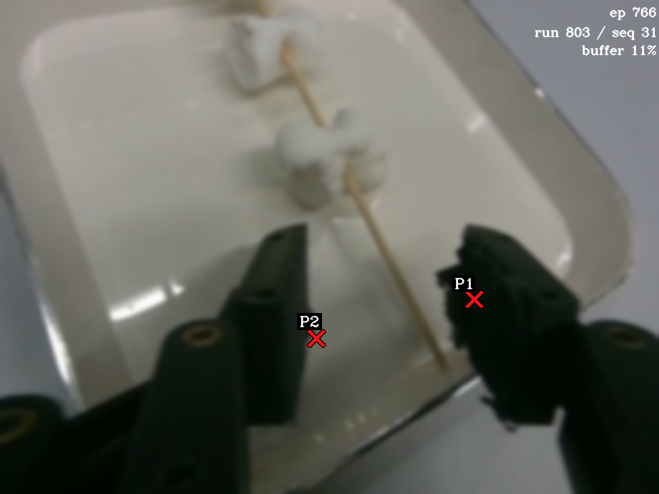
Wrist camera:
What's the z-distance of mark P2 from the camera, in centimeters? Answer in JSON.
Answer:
{"value_cm": 11.0}
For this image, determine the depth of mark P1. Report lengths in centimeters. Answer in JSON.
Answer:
{"value_cm": 8.2}
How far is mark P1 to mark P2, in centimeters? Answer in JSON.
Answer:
{"value_cm": 4.3}
